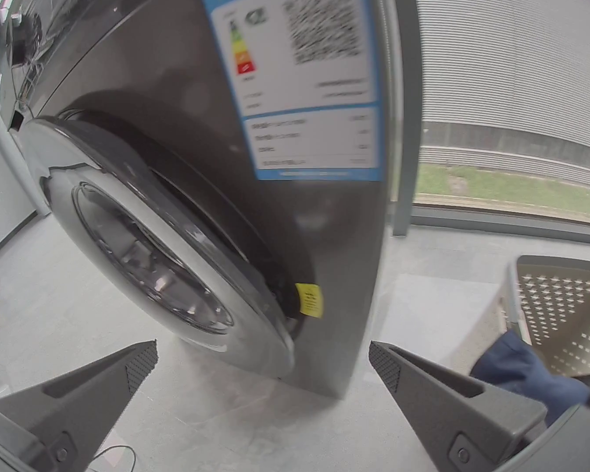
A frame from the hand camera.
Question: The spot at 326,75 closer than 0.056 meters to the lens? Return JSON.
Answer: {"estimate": false}

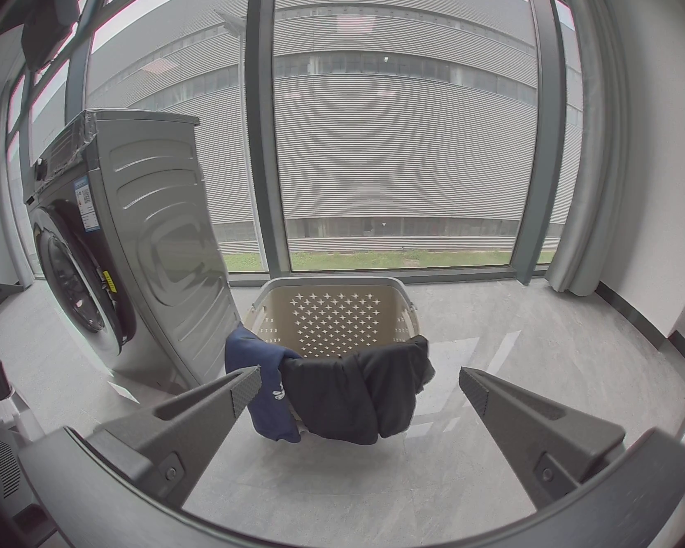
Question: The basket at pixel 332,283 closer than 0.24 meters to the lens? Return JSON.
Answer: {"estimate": false}

